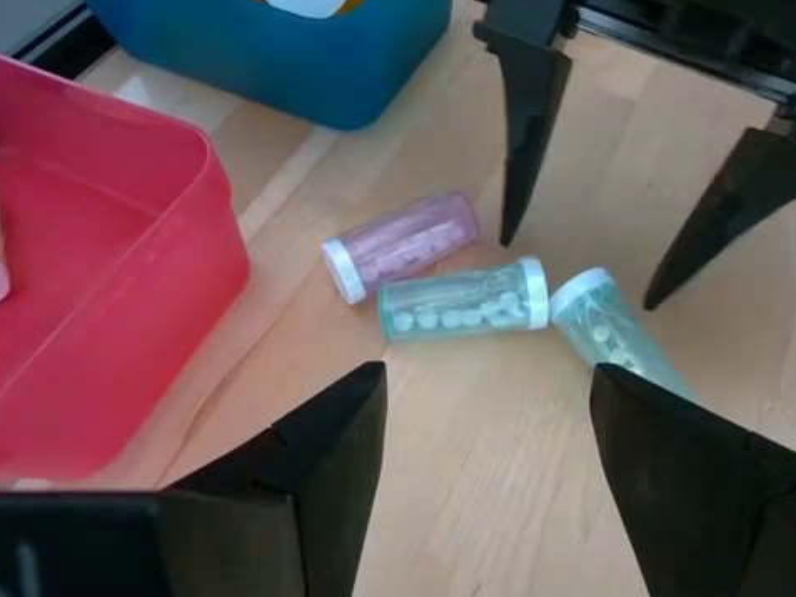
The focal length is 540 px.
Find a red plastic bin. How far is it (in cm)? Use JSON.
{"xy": [102, 329], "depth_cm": 16.2}
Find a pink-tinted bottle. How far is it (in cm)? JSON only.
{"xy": [398, 244], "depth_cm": 21.7}
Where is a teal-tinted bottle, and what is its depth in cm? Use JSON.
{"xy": [464, 302], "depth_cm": 20.7}
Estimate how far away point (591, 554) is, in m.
0.179
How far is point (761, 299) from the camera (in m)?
0.224
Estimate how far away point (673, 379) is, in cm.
19.4
